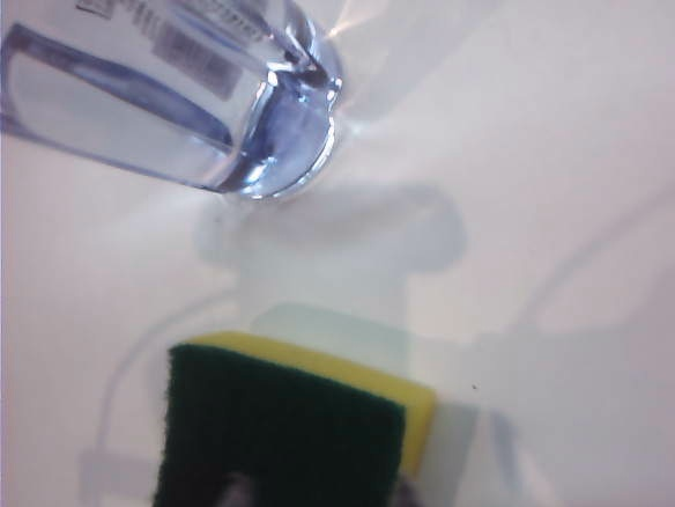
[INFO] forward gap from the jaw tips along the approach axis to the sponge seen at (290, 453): 3 cm.
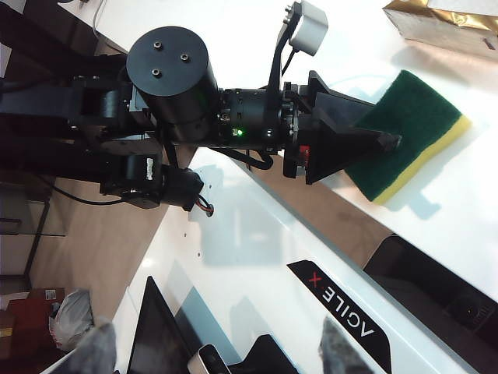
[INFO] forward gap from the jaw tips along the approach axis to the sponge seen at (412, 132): 22 cm.
